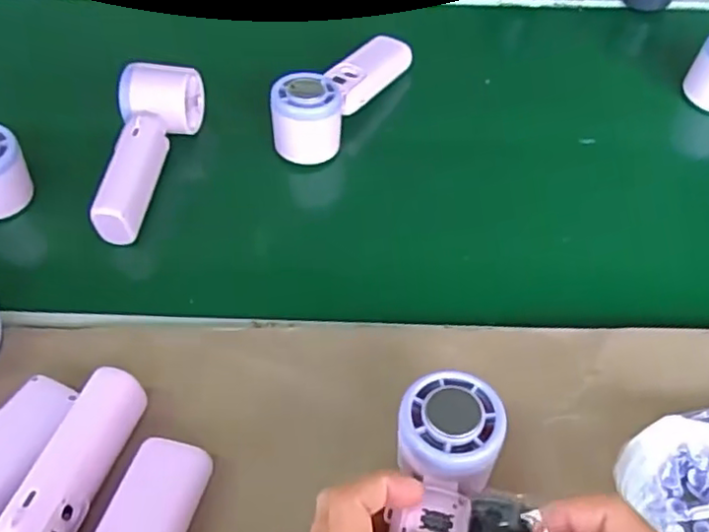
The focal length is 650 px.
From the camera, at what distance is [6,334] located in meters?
0.44

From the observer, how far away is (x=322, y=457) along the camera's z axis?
37.9 cm

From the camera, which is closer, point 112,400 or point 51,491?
point 51,491

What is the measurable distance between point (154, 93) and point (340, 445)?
324mm

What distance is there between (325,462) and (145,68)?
34.8 centimetres

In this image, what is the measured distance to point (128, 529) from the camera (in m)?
0.33

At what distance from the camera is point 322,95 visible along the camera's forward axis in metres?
0.51

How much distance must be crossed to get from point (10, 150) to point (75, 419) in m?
0.24

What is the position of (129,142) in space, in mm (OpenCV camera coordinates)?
(-170, -94, 500)

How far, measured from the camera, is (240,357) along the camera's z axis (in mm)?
413

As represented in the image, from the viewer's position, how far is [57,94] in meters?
0.78

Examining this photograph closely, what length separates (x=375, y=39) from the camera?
0.60m

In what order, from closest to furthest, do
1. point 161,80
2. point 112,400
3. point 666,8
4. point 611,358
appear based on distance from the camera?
point 112,400 → point 611,358 → point 161,80 → point 666,8

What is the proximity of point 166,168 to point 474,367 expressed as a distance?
0.30 metres

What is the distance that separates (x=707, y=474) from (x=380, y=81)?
0.39m

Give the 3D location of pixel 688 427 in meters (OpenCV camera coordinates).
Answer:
(0.187, 0.090, 0.356)

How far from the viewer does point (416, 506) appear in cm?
32.2

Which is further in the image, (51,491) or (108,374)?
(108,374)

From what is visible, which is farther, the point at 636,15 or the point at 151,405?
the point at 636,15

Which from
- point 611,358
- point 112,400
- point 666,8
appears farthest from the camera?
point 666,8

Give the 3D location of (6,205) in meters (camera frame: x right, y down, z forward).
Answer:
(-0.263, -0.046, 0.501)

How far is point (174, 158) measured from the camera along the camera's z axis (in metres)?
0.55
